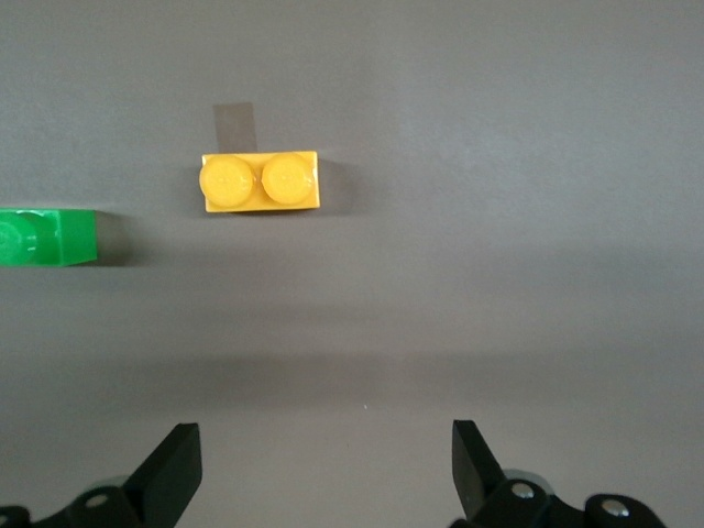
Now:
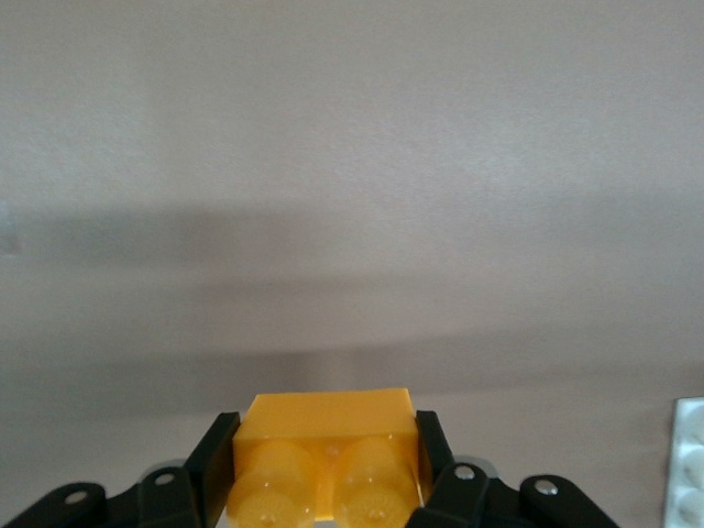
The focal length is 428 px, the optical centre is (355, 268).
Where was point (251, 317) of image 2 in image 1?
[436, 218]
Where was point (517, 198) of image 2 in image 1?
[660, 131]
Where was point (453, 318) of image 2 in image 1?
[601, 232]
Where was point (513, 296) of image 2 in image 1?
[651, 216]
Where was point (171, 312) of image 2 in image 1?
[371, 209]
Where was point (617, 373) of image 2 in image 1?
out of view
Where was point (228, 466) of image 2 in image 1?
on the gripper
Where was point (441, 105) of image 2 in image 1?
[605, 48]
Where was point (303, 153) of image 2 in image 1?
[491, 81]
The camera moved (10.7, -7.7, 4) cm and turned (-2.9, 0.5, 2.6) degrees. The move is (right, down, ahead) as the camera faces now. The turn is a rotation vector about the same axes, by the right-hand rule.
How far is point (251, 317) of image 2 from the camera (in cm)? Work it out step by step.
Match in image 1: (436, 218)
Lens distortion: small
Without the rotation = (436, 218) rotated by (2.9, -0.5, -2.6) degrees = (430, 192)
Shift in x = 430 − 251 = 179 px
Pixels from centre = 430 − 355 = 75 px
Depth = (focal length × move right − pixels from centre × move ahead) ÷ shift = (428 × 10.7 − 75 × 4) ÷ 179 = (4579.6 − 300) ÷ 179 = 4279.6 ÷ 179 = 23.9 cm
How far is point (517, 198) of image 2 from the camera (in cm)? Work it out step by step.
Match in image 1: (660, 131)
Lens distortion: small
Without the rotation = (660, 131) rotated by (2.9, -0.5, -2.6) degrees = (653, 94)
Shift in x = 653 − 517 = 136 px
Pixels from centre = 653 − 355 = 298 px
Depth = (focal length × move right − pixels from centre × move ahead) ÷ shift = (428 × 10.7 − 298 × 4) ÷ 136 = (4579.6 − 1192) ÷ 136 = 3387.6 ÷ 136 = 24.9 cm
